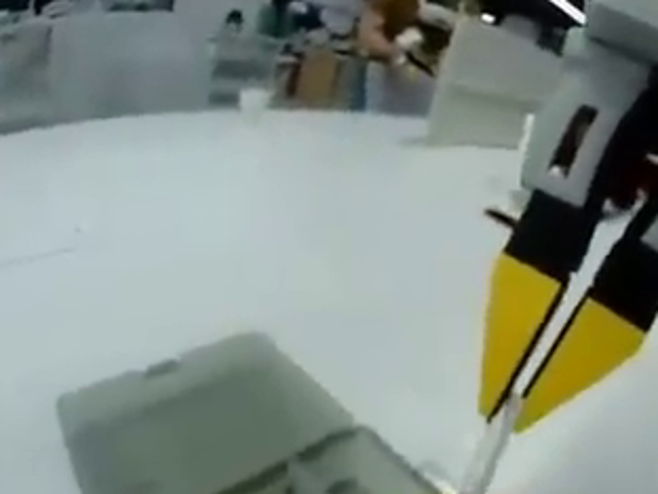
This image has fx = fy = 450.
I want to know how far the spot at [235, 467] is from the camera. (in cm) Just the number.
24.0
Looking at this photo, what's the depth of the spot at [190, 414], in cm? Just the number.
27.4
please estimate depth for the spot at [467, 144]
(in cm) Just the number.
127.9
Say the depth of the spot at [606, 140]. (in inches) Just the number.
4.5
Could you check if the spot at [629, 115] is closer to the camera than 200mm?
Yep
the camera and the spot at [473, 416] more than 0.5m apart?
Nope
